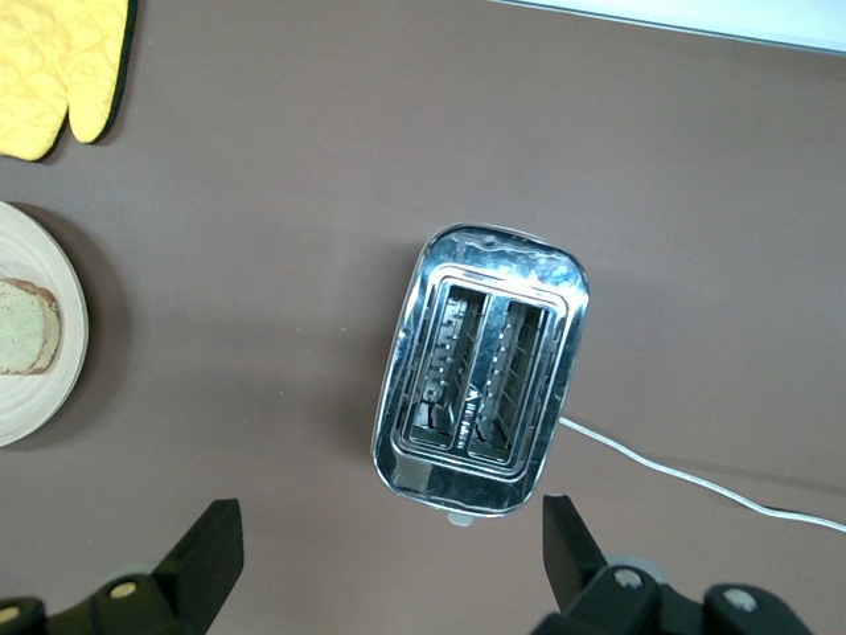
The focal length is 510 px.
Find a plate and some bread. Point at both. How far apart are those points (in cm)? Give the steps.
Plate: at (31, 254), depth ≈ 57.8 cm
Bread: at (31, 327), depth ≈ 57.5 cm
Difference across the image ≈ 8.3 cm
Depth difference = 57.8 - 57.5 = 0.3 cm
Distance = sqrt(difference across the image^2 + depth difference^2) = sqrt(8.3^2 + 0.3^2) = 8.3 cm
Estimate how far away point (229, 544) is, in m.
0.14
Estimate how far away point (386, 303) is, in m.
0.61
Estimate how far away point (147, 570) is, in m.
0.63
